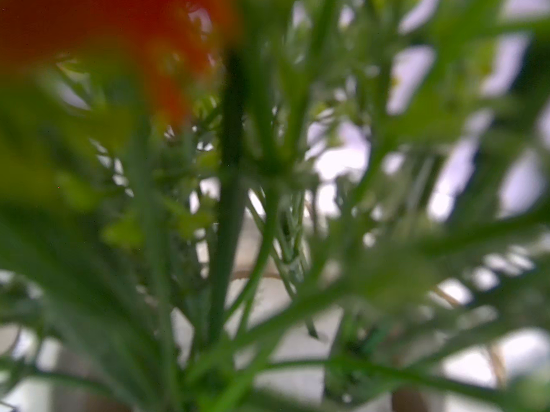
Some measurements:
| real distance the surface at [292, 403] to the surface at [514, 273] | 0.06 m |
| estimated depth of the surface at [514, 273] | 0.08 m |
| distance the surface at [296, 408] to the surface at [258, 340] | 0.02 m |
